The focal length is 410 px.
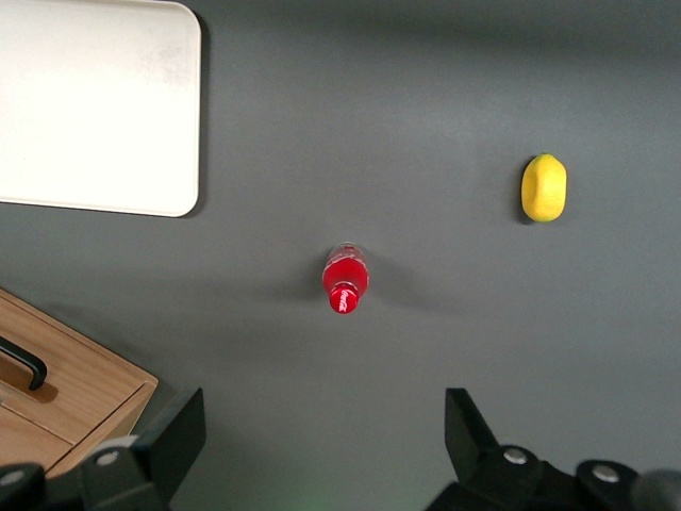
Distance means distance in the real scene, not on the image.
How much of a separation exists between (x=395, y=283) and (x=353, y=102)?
9.90 inches

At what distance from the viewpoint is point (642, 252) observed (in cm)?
56.5

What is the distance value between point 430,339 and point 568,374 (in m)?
0.214

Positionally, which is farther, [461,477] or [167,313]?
[167,313]

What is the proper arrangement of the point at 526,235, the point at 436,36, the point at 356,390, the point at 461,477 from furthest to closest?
the point at 356,390, the point at 526,235, the point at 436,36, the point at 461,477

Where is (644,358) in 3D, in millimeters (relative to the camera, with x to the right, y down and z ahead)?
(438, 150, 596)

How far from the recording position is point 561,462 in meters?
0.631

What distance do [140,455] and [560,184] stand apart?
52.4cm

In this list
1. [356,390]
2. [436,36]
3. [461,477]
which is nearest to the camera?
[461,477]

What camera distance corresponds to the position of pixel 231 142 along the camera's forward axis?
1.801ft

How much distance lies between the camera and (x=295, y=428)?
0.629 m

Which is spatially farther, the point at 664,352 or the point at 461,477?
the point at 664,352

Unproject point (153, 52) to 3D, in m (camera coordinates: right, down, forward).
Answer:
(-0.249, -0.264, 0.528)

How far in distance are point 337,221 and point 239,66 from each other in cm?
23.9

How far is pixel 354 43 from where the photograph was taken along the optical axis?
20.57 inches

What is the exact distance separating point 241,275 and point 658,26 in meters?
0.632

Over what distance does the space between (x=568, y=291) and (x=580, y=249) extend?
0.061m

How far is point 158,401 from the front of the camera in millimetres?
626

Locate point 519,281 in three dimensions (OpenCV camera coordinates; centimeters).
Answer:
(24.6, 3.6, 57.7)

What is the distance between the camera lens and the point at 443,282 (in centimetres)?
57.9

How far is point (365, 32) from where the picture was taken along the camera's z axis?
52.0cm

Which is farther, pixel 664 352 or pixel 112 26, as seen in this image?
pixel 664 352

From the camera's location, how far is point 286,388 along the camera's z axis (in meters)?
0.616
